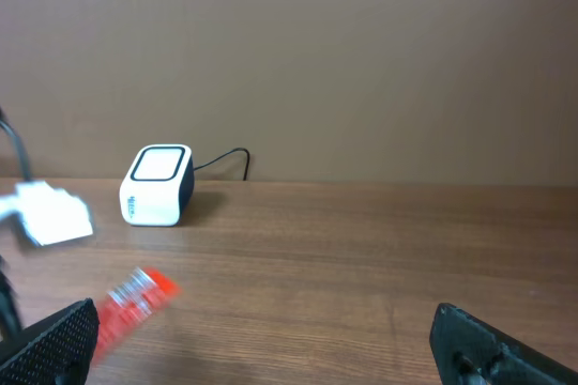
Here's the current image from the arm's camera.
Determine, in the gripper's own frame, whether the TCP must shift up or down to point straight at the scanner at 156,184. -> down
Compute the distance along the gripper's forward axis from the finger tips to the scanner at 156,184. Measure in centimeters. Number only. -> 38.3
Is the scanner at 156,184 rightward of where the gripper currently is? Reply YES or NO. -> NO
